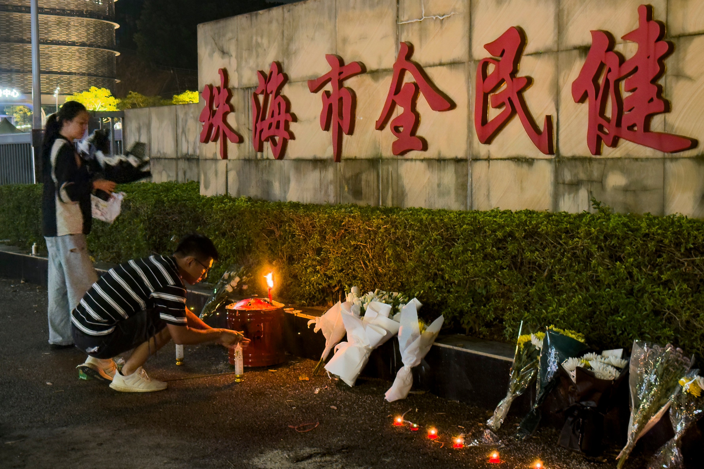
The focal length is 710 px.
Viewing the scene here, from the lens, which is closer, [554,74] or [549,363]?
[549,363]

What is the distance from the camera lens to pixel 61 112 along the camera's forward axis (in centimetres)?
610

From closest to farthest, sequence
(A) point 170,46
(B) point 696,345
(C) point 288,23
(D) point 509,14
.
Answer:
(B) point 696,345
(D) point 509,14
(C) point 288,23
(A) point 170,46

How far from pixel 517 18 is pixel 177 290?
11.1ft

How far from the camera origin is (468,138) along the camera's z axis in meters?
6.03

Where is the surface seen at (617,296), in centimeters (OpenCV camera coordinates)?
(160, 37, 427)

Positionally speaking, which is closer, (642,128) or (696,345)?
(696,345)

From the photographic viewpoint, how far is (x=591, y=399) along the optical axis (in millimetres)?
3828

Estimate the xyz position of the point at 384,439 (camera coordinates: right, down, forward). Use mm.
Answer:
(194, 1212, 4184)

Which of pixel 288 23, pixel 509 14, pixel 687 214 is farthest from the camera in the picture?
pixel 288 23

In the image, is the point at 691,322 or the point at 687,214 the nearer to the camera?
the point at 691,322

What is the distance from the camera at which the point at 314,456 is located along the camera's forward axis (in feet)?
13.0

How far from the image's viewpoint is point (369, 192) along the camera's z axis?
22.6 feet

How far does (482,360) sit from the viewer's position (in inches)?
183

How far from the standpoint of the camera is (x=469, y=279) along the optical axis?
5113 mm

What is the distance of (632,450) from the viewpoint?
3.79 meters

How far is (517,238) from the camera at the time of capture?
190 inches

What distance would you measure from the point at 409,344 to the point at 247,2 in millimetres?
42499

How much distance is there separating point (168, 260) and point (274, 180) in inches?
121

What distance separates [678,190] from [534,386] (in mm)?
1740

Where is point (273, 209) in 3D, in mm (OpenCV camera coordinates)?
(-753, -237, 6812)

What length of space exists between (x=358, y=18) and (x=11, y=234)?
7465mm

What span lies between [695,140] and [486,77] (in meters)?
1.74
